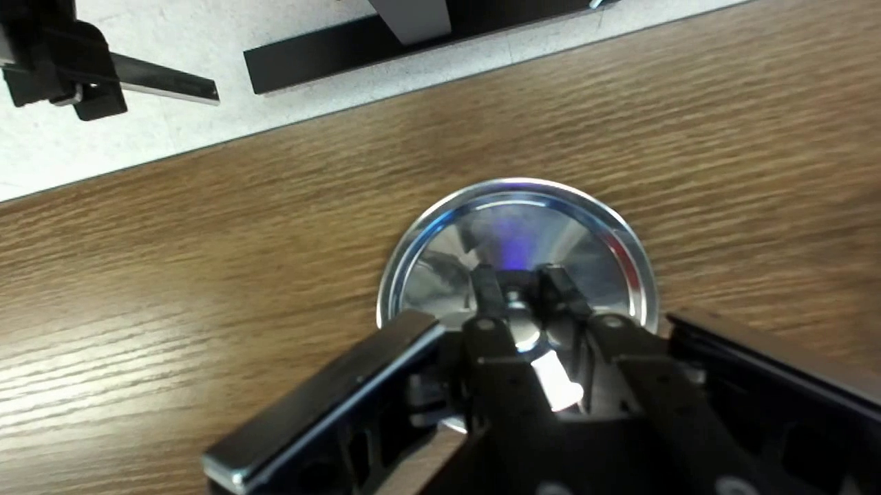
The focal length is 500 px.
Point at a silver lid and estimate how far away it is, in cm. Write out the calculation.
Location: (515, 224)
Edges: (394, 251), (646, 256)
Apparent size = sqrt((646 - 394)^2 + (256 - 251)^2) = 252 px
Actual size: about 8.7 cm
Depth = focal length * actual size / apparent size = 500 * 8.7 / 252 = 17.3 cm
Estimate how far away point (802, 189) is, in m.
0.17
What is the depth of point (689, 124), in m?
0.17
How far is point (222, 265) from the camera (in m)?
0.19
